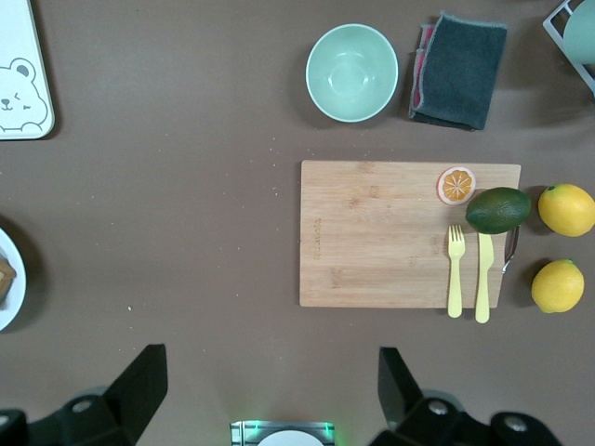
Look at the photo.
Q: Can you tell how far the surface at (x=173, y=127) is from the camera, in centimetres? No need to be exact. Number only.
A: 54
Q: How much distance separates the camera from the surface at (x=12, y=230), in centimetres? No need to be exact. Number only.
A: 58
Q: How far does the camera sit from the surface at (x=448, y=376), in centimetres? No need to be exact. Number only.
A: 64
